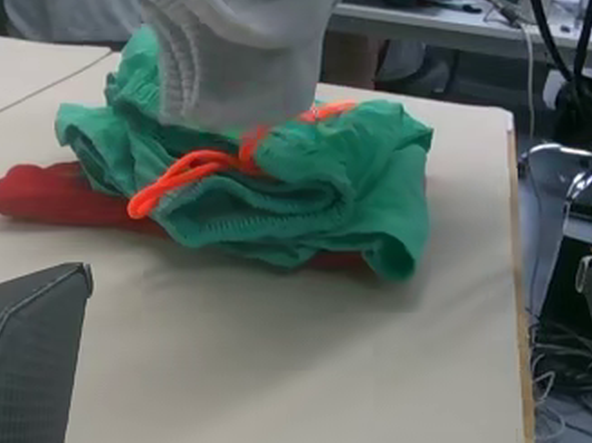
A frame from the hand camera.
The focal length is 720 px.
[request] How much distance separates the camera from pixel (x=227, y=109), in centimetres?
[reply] 29.4 centimetres
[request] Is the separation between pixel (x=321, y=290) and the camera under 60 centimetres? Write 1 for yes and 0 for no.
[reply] 1
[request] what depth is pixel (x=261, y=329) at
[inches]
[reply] 12.6 inches
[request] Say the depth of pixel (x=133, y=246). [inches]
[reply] 14.8 inches
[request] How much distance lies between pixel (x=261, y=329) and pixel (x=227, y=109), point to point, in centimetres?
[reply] 9.9 centimetres
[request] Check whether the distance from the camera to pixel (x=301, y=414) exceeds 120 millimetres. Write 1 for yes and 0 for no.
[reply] 1
